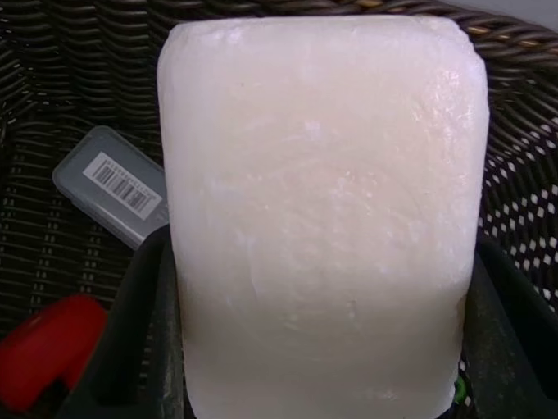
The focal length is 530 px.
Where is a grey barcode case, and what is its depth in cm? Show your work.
Location: (115, 185)
Endpoints: (91, 219), (144, 155)
Apparent size = sqrt((144 - 91)^2 + (219 - 155)^2) = 83 px
True size: about 3.9 cm
Distance = focal length * true size / apparent size = 530 * 3.9 / 83 = 24.9 cm
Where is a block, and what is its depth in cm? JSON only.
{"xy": [319, 208], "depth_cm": 9.5}
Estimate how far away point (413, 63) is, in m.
0.089
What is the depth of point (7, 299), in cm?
24.4
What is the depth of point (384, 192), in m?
0.094
